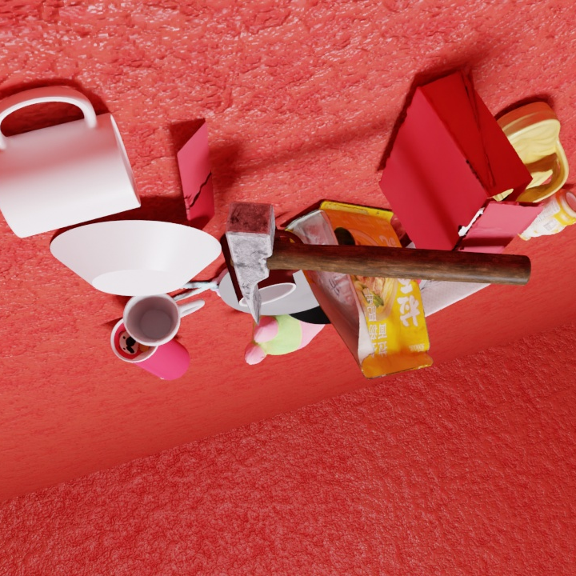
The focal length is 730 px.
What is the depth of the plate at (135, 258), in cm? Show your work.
Opposite edges: (51, 253), (220, 253)
Actual size across the line of sight ~ 18.0 cm
Size in pixels = 220 - 51 = 169 px
Distance = focal length * actual size / size in pixels = 730 * 18.0 / 169 = 77.8 cm
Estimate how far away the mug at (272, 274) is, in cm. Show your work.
Opposite edges: (220, 241), (302, 241)
Actual size across the line of sight ~ 10.0 cm
Size in pixels = 302 - 220 = 82 px
Distance = focal length * actual size / size in pixels = 730 * 10.0 / 82 = 89.0 cm
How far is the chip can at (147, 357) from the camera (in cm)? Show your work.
Opposite edges: (110, 337), (188, 367)
Actual size across the line of sight ~ 13.3 cm
Size in pixels = sqrt((188 - 110)**2 + (367 - 337)**2) = 84 px
Distance = focal length * actual size / size in pixels = 730 * 13.3 / 84 = 115.6 cm
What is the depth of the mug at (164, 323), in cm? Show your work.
Opposite edges: (124, 307), (202, 306)
Actual size across the line of sight ~ 10.7 cm
Size in pixels = sqrt((202 - 124)**2 + (307 - 306)**2) = 78 px
Distance = focal length * actual size / size in pixels = 730 * 10.7 / 78 = 100.1 cm
